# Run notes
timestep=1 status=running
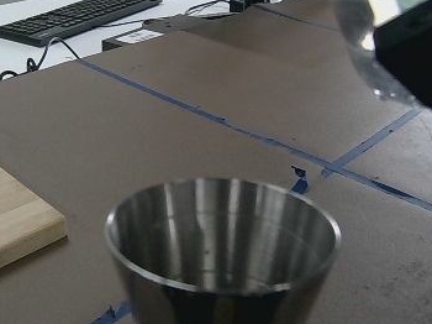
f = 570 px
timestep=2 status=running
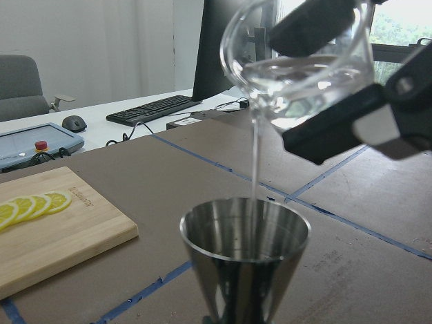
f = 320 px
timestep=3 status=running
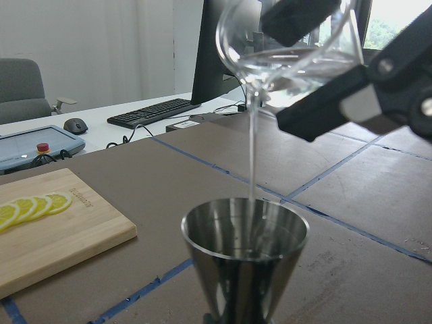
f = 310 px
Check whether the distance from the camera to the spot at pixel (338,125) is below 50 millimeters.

no

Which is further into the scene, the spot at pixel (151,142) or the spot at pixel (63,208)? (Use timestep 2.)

The farther one is the spot at pixel (151,142).

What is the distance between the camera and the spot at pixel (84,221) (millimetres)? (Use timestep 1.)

Roughly 452 millimeters from the viewpoint.

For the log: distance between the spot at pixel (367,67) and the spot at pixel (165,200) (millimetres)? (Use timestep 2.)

Close to 402 millimeters.

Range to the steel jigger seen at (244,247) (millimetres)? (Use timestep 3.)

It's about 146 millimeters away.

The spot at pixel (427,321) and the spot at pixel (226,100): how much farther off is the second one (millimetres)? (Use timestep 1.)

Approximately 288 millimeters.

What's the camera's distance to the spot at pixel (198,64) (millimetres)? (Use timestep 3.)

Close to 902 millimeters.

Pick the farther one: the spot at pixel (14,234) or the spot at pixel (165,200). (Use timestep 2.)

My answer is the spot at pixel (165,200).

